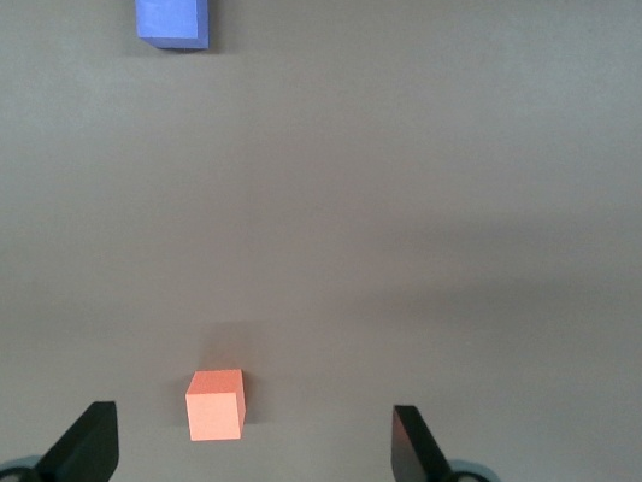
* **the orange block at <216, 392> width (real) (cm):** 6.7
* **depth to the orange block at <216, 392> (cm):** 55.3
